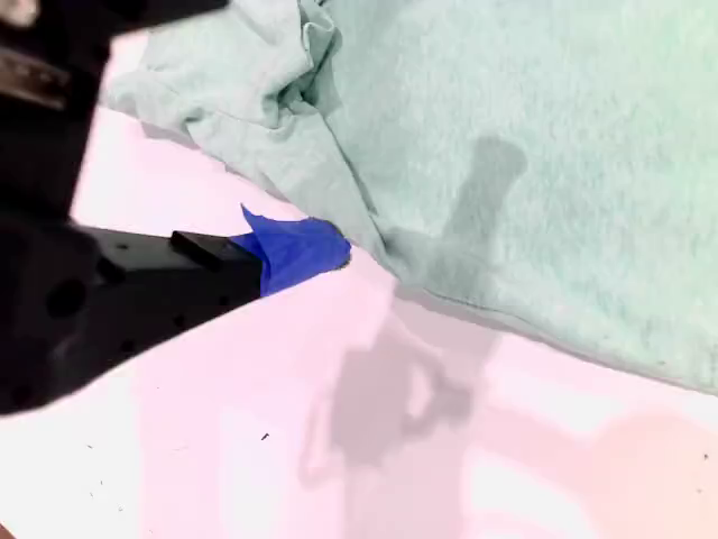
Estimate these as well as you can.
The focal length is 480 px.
In the actual world, the point at (655, 471) is how far from the point at (460, 456)? 5.4 cm
what is distance of the point at (460, 456) to the camera 15.5 cm
Could you check if the point at (655, 471) is closer to the camera than 20 cm? (yes/no) yes
Determine the distance from the point at (386, 513) to the point at (427, 463). 2.4 cm
Depth to the point at (427, 463), please. 16.0 cm
Depth reading at the point at (371, 428)? 17.1 cm
